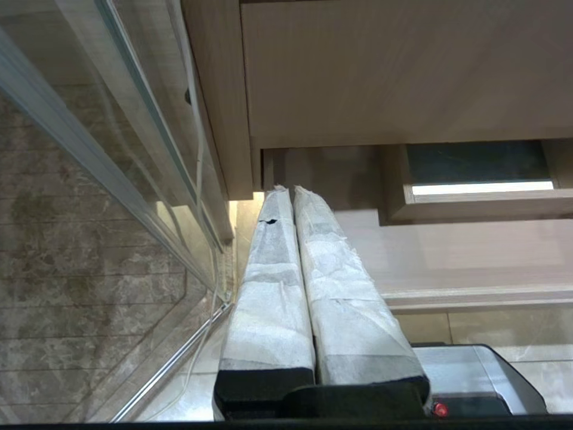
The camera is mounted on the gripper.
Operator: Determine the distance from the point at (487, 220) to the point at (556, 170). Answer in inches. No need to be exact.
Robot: 8 inches
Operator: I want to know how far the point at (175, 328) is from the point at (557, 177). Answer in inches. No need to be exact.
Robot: 39 inches
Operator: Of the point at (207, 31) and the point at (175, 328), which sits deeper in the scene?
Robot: the point at (175, 328)
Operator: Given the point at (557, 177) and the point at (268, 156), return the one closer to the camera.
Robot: the point at (268, 156)
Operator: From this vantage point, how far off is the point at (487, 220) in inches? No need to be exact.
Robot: 35 inches
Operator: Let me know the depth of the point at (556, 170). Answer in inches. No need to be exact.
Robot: 36 inches
